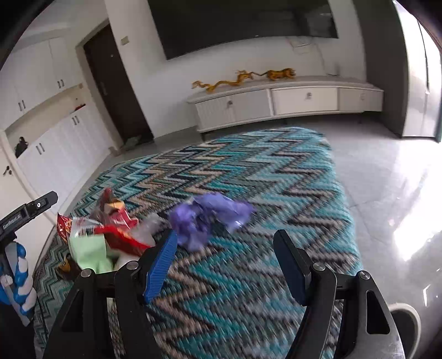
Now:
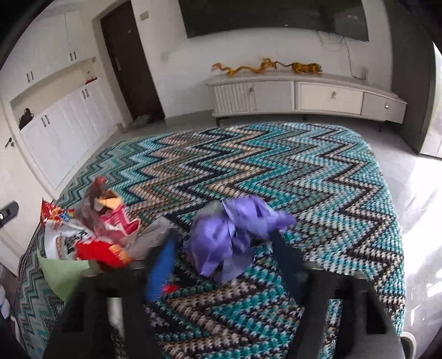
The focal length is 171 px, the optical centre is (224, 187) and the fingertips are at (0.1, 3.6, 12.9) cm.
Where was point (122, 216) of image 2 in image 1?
[125, 215]
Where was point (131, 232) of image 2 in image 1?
[133, 226]
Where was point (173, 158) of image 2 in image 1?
[159, 173]
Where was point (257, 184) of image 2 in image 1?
[219, 183]
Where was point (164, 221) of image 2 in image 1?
[154, 214]
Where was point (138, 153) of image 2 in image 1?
[132, 173]
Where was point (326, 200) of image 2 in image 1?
[271, 187]
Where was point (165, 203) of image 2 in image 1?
[155, 206]
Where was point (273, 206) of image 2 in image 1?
[229, 196]
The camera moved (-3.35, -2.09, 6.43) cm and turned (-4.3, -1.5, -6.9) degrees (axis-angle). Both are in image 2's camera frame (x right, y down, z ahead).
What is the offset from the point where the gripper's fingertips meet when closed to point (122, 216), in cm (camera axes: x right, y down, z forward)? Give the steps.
In image 1: (125, 215)
Lens distortion: large, but it has little effect on this depth
With the camera's turn undone = (125, 215) rotated by (4.3, 1.5, 6.9) degrees = (130, 190)
Shift in y = 190 - 216 = -26 px
Pixels from centre = 190 - 187 = 3 px
Depth = (focal length * move down - pixels from centre * move ahead) / shift = (171 * (-2.09) - 3 * 6.43) / (-26) = (-357.39 - 19.29) / (-26) = -376.68 / (-26) = 14.5 cm
Right of the camera ≈ -10.1 cm
Down from the camera ≈ 2.8 cm
From the fingertips = (right, down, depth) - fingertips = (-10.1, 2.8, 14.5) - (0.1, 3.6, 12.9) = (-10.2, -0.8, 1.6) cm
Would the fingertips close on that exact spot? no
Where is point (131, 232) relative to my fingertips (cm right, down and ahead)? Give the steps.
In image 1: (133, 226)
Lens distortion: large, but it has little effect on this depth
With the camera's turn undone = (133, 226) rotated by (4.3, 1.5, 6.9) degrees = (137, 202)
Shift in y = 202 - 232 = -30 px
Pixels from centre = 202 - 187 = 15 px
Depth = (focal length * move down - pixels from centre * move ahead) / shift = (171 * (-2.09) - 15 * 6.43) / (-30) = (-357.39 - 96.45) / (-30) = -453.84 / (-30) = 15.1 cm
Right of the camera ≈ -9.5 cm
Down from the camera ≈ 4.6 cm
From the fingertips = (right, down, depth) - fingertips = (-9.5, 4.6, 15.1) - (0.1, 3.6, 12.9) = (-9.6, 1.0, 2.2) cm
Would the fingertips close on that exact spot? no
